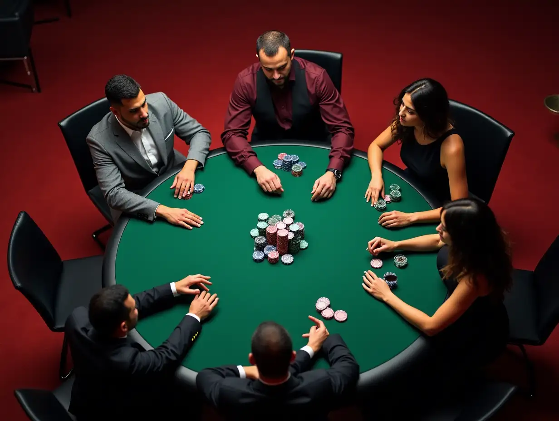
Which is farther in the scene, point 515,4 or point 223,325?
point 515,4

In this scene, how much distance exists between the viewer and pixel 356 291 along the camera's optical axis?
260 cm

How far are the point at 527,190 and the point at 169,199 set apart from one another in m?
3.07

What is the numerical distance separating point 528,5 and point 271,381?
20.6 feet

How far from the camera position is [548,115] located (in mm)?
5109

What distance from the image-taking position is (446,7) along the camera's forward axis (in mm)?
6570

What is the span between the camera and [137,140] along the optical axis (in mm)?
3400

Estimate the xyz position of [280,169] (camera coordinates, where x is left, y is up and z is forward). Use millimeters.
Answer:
(-7, 256, 3309)

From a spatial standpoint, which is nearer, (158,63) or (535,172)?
(535,172)

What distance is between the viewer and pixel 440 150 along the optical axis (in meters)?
3.09

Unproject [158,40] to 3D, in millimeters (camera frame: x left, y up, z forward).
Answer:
(1447, 2038, 6281)

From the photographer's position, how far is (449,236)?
7.73 ft

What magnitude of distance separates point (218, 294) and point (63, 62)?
4463 mm

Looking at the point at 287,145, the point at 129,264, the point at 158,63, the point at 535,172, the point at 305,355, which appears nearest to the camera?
the point at 305,355

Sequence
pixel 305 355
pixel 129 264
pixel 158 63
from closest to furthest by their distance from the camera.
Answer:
pixel 305 355, pixel 129 264, pixel 158 63

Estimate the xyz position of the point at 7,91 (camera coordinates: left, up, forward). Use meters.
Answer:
(2.89, 1.27, 5.58)

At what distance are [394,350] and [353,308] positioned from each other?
280 mm

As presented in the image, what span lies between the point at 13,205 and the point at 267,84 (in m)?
2.46

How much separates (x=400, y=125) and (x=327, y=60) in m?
0.97

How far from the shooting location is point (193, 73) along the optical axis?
5805mm

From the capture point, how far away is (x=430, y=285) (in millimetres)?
2621

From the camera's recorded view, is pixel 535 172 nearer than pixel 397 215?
No

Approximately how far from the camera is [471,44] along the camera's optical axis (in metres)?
6.00
